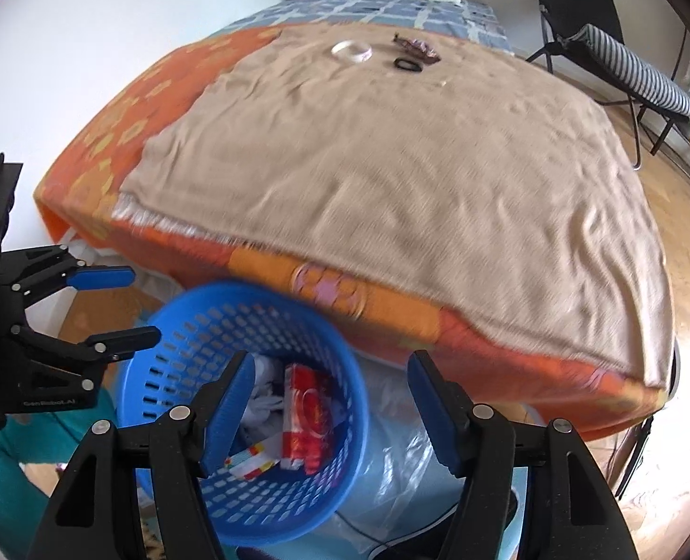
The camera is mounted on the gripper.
> What's the camera's distance to the small dark wrapper? (Use None if it's out of view.)
roughly 31.1 cm
> Can the camera see the red packet right now? True or false?
true
